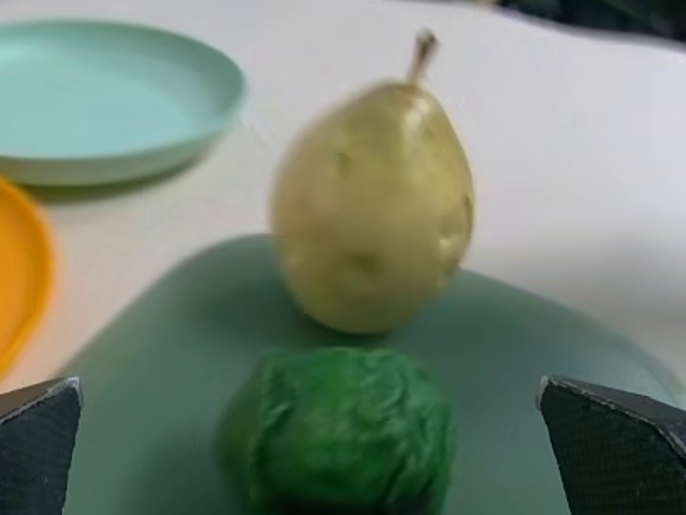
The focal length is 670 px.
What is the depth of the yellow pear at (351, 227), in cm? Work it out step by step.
Real size ≈ 7.2 cm
Opposite edges: (287, 282), (458, 139)
Size in pixels = √((458 − 287)² + (282 − 139)²) = 223 px
Distance from the camera = focal length × real size / size in pixels = 670 × 7.2 / 223 = 21.6 cm
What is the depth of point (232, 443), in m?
0.16
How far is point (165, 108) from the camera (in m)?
0.39
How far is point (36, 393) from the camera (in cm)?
8.8
